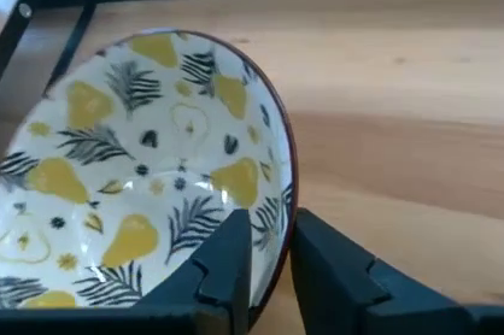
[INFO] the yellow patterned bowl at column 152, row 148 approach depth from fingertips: 5.8cm.
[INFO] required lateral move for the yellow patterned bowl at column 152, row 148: Left.
